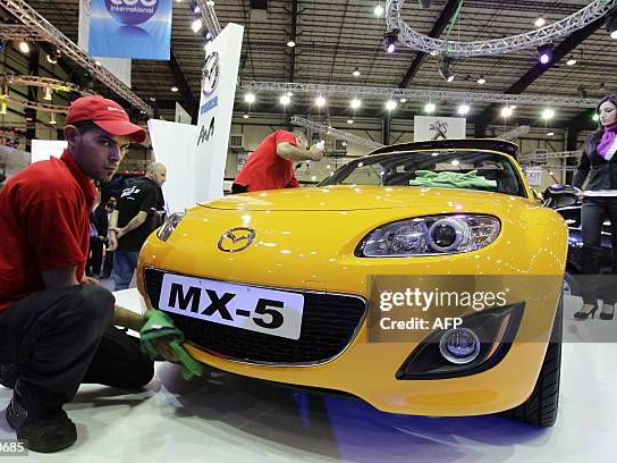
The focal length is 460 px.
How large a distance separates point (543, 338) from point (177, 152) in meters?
4.53

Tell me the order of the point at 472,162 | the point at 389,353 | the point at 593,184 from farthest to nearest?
the point at 593,184 → the point at 472,162 → the point at 389,353

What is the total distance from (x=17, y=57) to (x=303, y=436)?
18.7 m

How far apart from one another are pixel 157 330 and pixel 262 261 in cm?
43

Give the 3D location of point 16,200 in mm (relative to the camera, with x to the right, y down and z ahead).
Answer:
(-792, -85, 1236)

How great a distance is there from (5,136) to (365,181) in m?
16.2

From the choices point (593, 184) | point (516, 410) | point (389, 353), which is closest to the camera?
point (389, 353)

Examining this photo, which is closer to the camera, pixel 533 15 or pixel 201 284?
pixel 201 284

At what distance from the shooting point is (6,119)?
16.1 meters

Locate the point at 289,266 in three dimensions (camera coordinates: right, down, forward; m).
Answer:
(-0.05, 0.09, 1.25)

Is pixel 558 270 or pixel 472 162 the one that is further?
pixel 472 162

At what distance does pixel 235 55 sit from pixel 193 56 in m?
11.9

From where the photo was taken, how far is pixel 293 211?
1481mm

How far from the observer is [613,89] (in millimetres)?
15903

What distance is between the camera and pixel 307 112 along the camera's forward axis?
1923cm

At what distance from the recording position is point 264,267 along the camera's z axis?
1271mm

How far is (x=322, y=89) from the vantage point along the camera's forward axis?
1268 cm

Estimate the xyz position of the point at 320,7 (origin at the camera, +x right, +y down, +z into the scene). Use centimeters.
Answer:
(29, -557, 1142)

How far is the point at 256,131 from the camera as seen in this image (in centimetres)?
2045

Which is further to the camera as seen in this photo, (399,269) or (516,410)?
(516,410)

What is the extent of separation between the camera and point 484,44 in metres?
9.72

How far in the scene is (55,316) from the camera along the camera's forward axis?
4.08ft

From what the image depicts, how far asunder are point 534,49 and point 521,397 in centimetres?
1435
